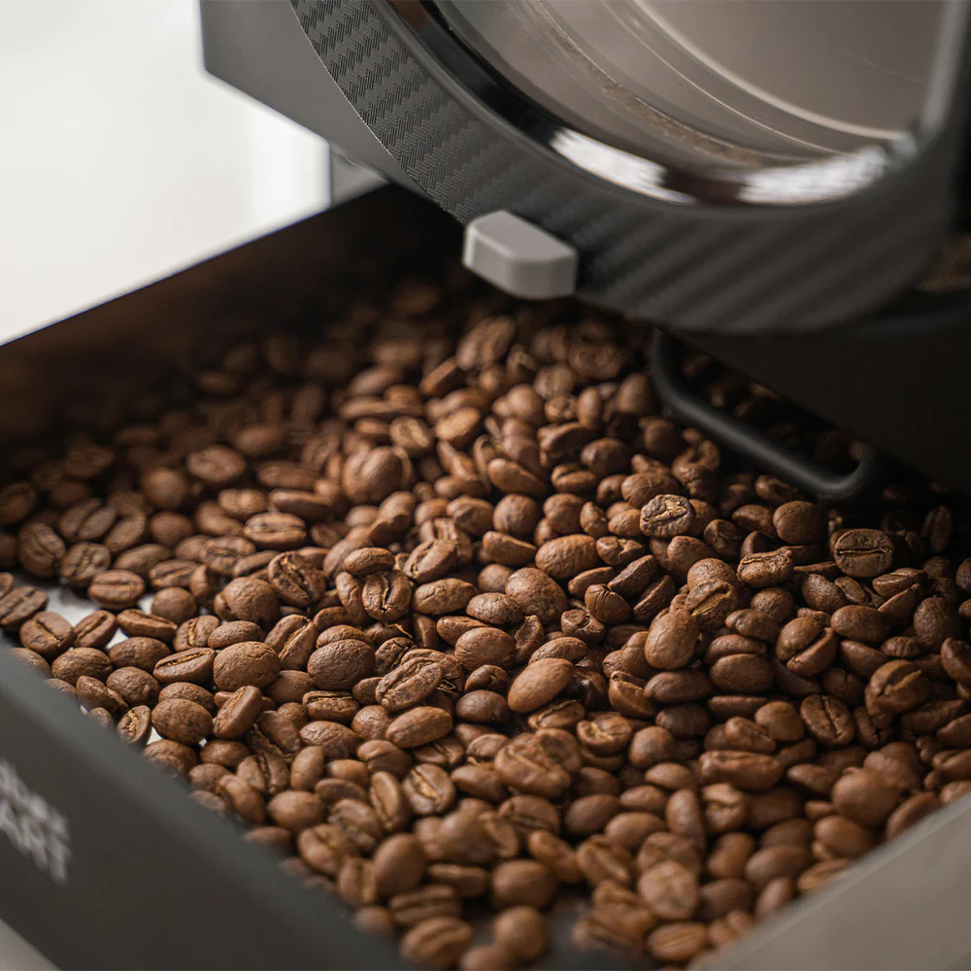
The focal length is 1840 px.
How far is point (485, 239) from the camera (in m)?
0.288
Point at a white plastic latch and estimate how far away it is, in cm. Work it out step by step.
Location: (519, 256)
Opposite edges: (465, 232), (576, 282)
Apparent size = √((576 − 465)² + (282 − 232)²) = 122 px
Actual size ≈ 1.9 cm
Distance from the camera = focal length × actual size ÷ apparent size = 1840 × 1.9 ÷ 122 = 28.7 cm
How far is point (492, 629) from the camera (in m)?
0.299
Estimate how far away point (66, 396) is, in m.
0.346
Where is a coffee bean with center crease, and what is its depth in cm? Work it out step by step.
Location: (409, 685)
Opposite edges: (379, 703), (440, 665)
Apparent size = √((440 − 379)² + (703 − 665)²) = 72 px
Actual size ≈ 1.1 cm
Distance from the camera = focal length × actual size ÷ apparent size = 1840 × 1.1 ÷ 72 = 28.1 cm
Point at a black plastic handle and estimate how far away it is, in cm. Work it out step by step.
Location: (753, 437)
Opposite edges: (651, 369), (864, 495)
Apparent size = √((864 − 651)² + (495 − 369)²) = 247 px
Actual size ≈ 4.4 cm
Distance from the camera = focal length × actual size ÷ apparent size = 1840 × 4.4 ÷ 247 = 32.8 cm
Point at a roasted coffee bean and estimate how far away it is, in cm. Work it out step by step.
Location: (672, 640)
Opposite edges: (655, 667), (688, 613)
Apparent size = √((688 − 655)² + (667 − 613)²) = 63 px
Actual size ≈ 1.0 cm
Distance from the camera = focal length × actual size ÷ apparent size = 1840 × 1.0 ÷ 63 = 29.2 cm
